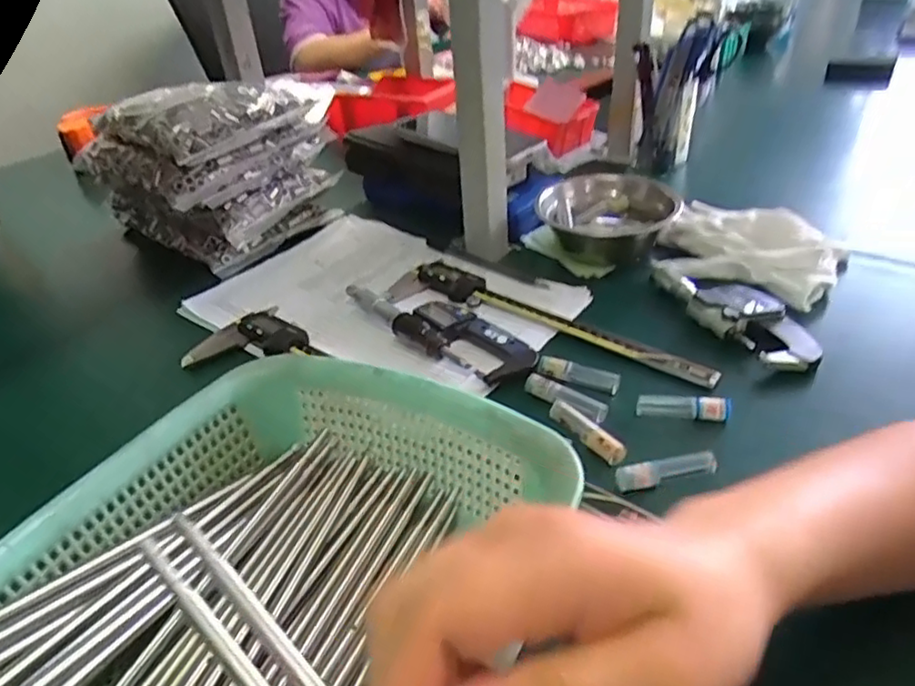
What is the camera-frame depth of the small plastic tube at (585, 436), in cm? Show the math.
Edges: (552, 404), (623, 460)
Physical size across the view ≈ 5.7 cm
Apparent size = √((623 − 552)² + (460 − 404)²) = 90 px
Focal length ≈ 650 px
Distance from the camera = focal length × physical size ÷ apparent size = 650 × 5.7 ÷ 90 = 41.2 cm
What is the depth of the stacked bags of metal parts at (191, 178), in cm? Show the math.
Edges: (76, 171), (341, 173)
Physical size across the view ≈ 26.9 cm
Apparent size = √((341 − 76)² + (173 − 171)²) = 265 px
Distance from the camera = focal length × physical size ÷ apparent size = 650 × 26.9 ÷ 265 = 66.0 cm
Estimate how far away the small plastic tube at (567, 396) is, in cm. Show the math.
Edges: (525, 381), (606, 416)
Physical size across the view ≈ 5.9 cm
Apparent size = √((606 − 525)² + (416 − 381)²) = 88 px
Distance from the camera = focal length × physical size ÷ apparent size = 650 × 5.9 ÷ 88 = 43.6 cm
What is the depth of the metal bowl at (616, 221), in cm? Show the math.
Edges: (535, 205), (684, 205)
Physical size across the view ≈ 13.7 cm
Apparent size = 684 − 535 = 149 px
Distance from the camera = focal length × physical size ÷ apparent size = 650 × 13.7 ÷ 149 = 59.8 cm
